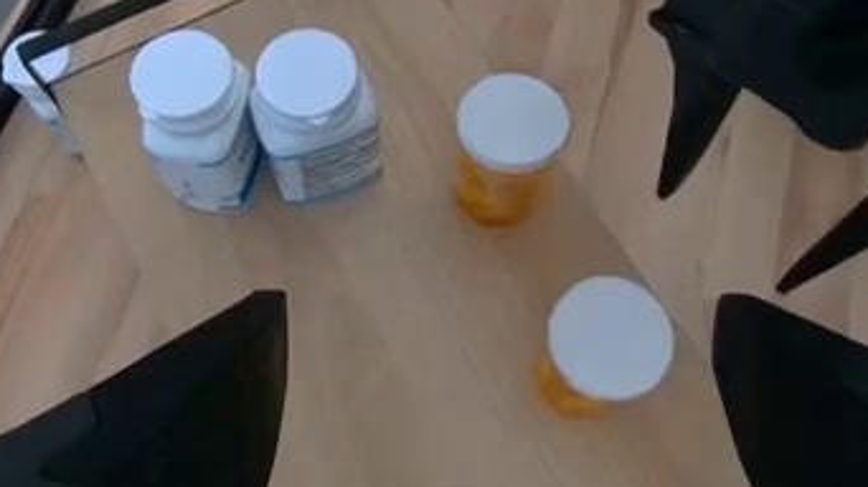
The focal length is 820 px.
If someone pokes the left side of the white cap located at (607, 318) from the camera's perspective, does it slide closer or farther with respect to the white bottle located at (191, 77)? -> farther
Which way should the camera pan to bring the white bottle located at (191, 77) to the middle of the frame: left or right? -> left
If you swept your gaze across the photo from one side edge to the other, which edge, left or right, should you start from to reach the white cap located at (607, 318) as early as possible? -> right
